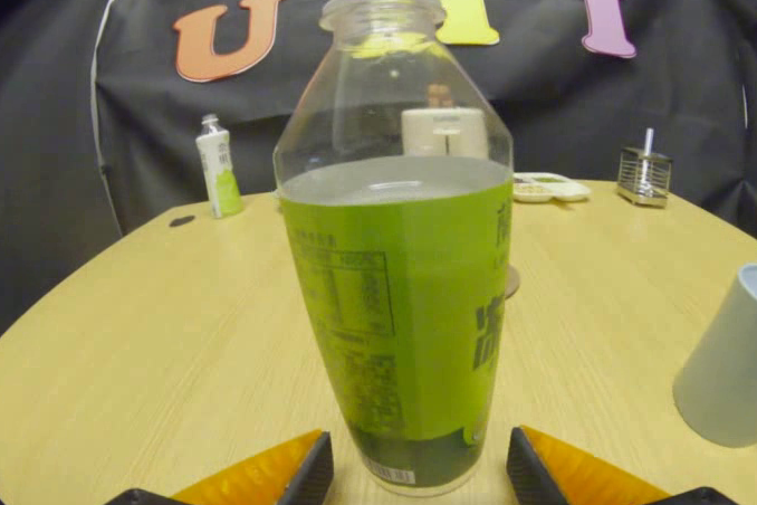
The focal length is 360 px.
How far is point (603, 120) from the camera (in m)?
0.673
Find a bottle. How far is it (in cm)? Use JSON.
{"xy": [393, 160], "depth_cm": 6.9}
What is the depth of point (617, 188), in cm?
56.3
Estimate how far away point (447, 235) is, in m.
0.075
